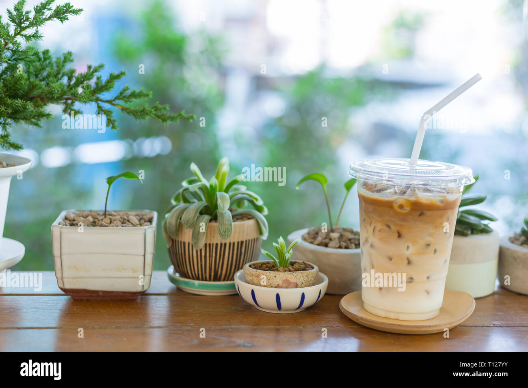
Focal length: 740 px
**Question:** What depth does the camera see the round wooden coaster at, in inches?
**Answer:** 22.9

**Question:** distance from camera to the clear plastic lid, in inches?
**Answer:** 22.5

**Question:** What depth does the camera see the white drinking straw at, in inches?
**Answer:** 22.6

